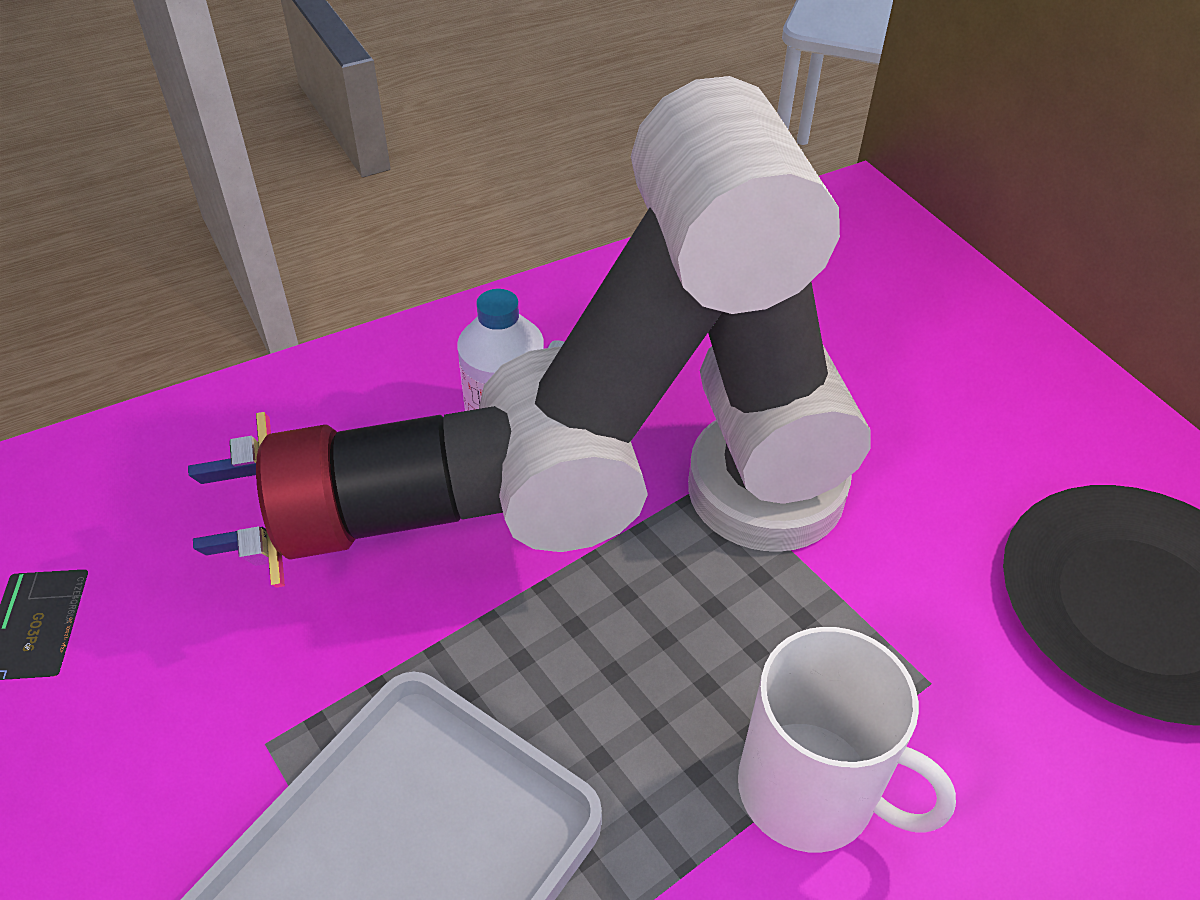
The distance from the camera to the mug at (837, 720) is 66.6 cm.
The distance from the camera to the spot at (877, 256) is 101.2 cm.
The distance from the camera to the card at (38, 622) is 73.0 cm.
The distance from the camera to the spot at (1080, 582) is 75.9 cm.
